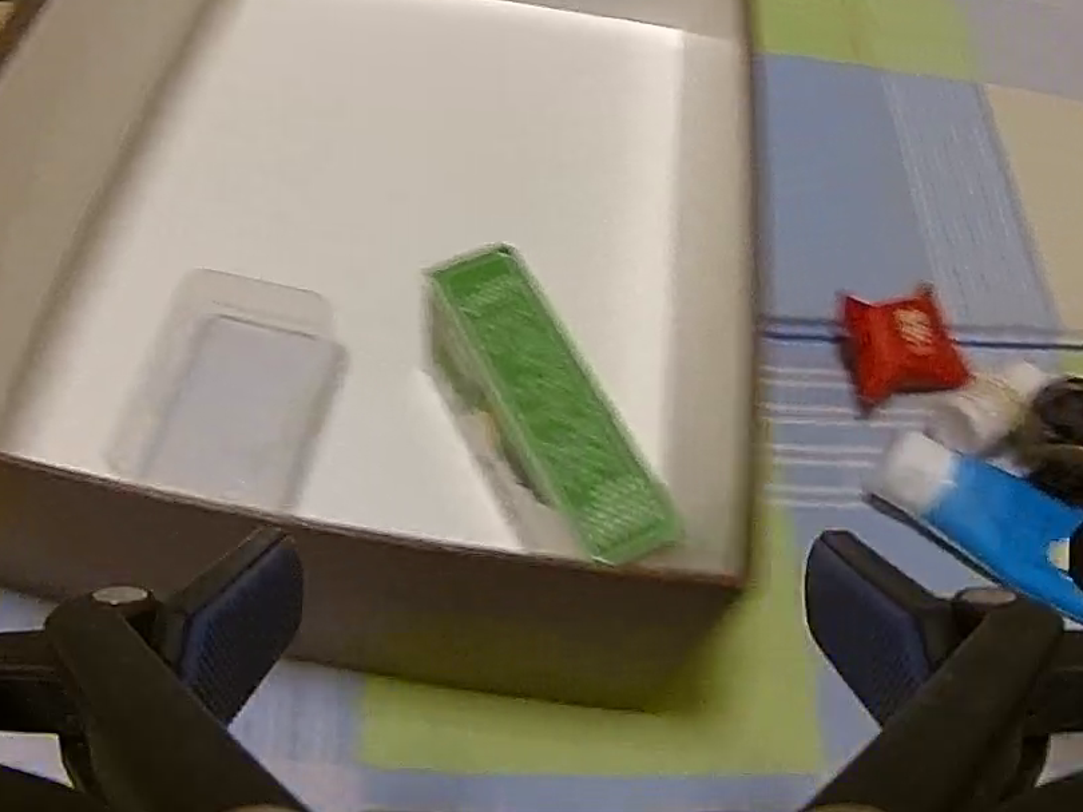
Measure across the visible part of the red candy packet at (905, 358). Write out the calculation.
Real size ≈ 3.7 cm
Edge pixels: (892, 300), (913, 391)
Apparent size = √((913 − 892)² + (391 − 300)²) = 93 px
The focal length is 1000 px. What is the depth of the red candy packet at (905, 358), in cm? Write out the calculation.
Distance = focal length × real size / apparent size = 1000 × 3.7 / 93 = 39.8 cm
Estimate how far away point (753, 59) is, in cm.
30.8
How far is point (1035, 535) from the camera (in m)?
0.336
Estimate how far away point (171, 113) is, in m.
0.421
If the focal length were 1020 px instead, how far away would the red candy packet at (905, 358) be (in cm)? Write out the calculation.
Distance = focal length × real size / apparent size = 1020 × 3.7 / 93 = 40.6 cm
